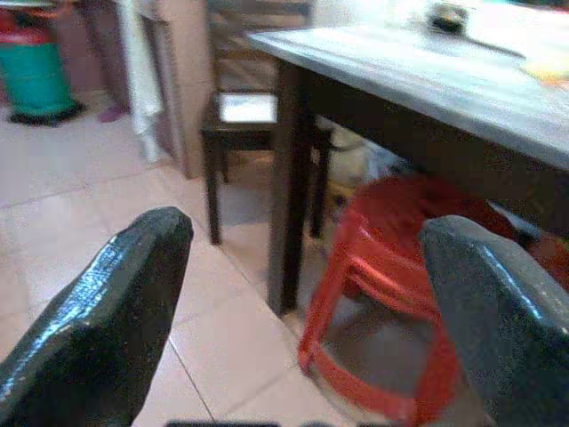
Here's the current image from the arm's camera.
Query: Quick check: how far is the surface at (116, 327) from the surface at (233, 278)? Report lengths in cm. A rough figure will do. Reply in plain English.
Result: The real-world distance between the surface at (116, 327) and the surface at (233, 278) is approximately 108 centimetres.
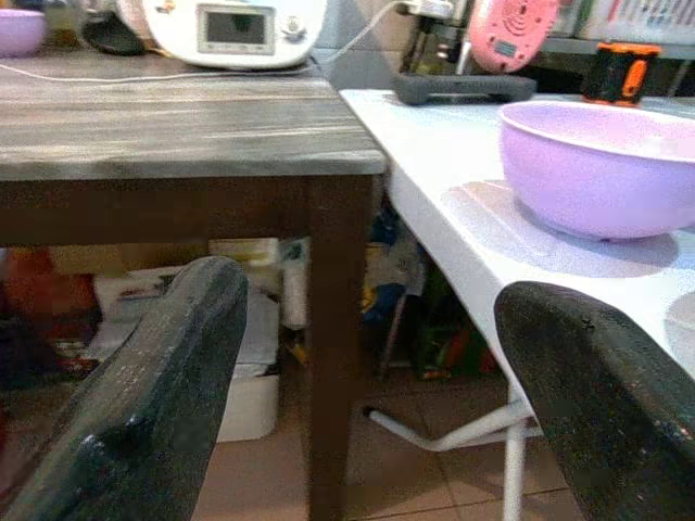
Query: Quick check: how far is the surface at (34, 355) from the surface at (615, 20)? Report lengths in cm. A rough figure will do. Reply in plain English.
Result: The real-world distance between the surface at (34, 355) and the surface at (615, 20) is approximately 137 centimetres.
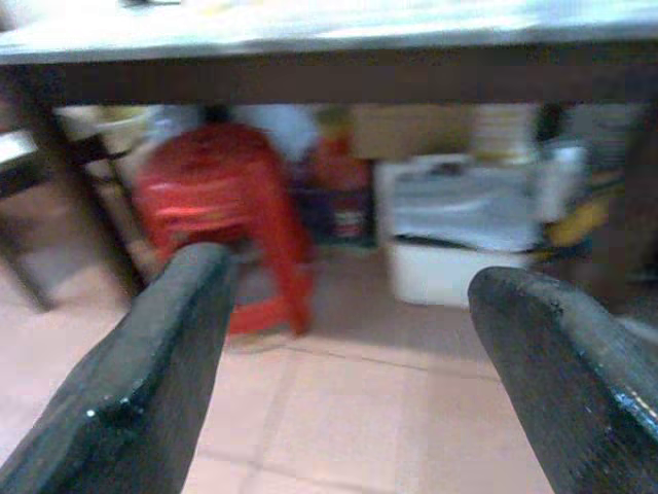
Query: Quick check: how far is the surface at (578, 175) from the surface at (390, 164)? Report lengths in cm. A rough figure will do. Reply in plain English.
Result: The real-world distance between the surface at (578, 175) and the surface at (390, 164) is approximately 45 centimetres.
